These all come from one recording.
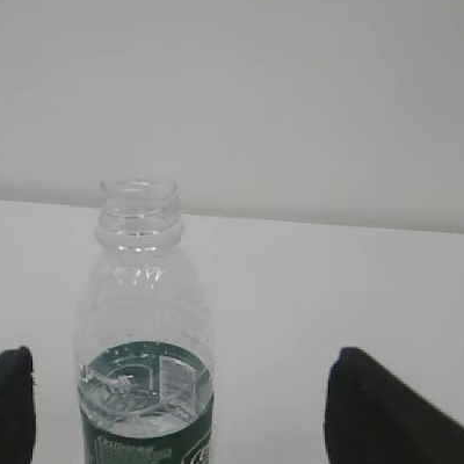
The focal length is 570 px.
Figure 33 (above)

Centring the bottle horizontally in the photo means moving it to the right.
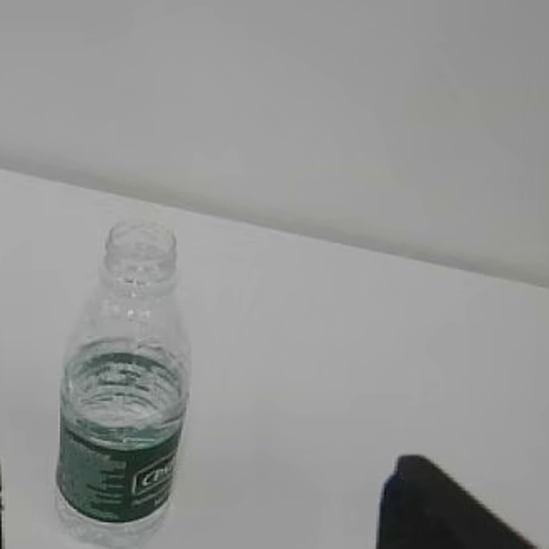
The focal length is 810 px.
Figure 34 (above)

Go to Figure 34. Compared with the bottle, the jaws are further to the right in the image.
